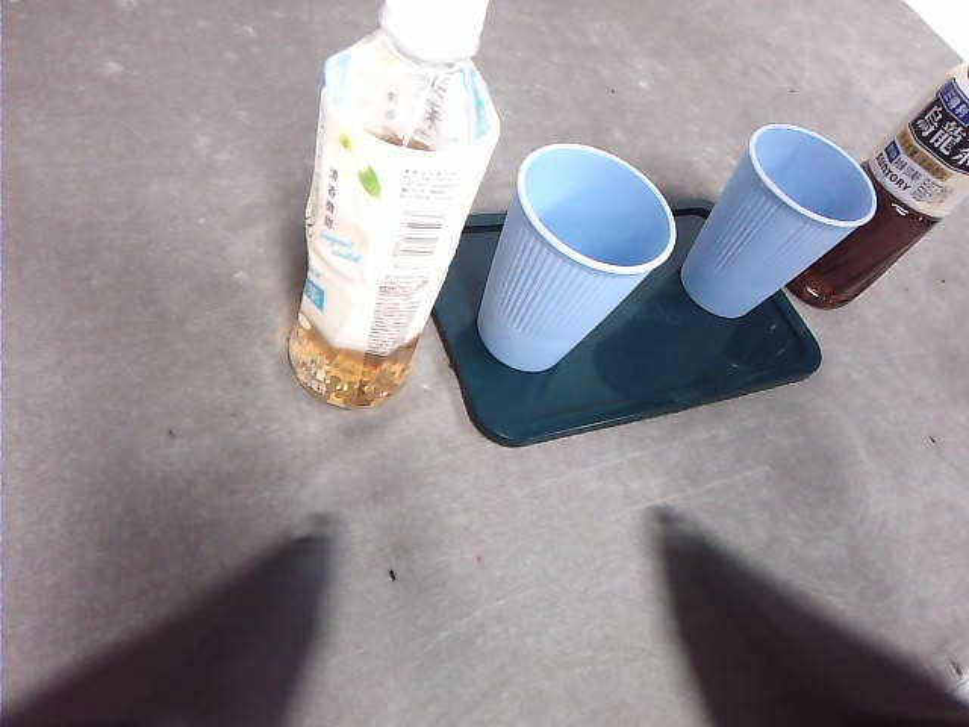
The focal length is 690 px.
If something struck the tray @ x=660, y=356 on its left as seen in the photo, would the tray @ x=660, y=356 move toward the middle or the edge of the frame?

The edge

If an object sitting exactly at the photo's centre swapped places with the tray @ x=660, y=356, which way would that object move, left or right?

Right

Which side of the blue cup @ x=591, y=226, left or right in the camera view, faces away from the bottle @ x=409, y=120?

Right

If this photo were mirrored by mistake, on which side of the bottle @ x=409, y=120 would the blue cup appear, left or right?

Left

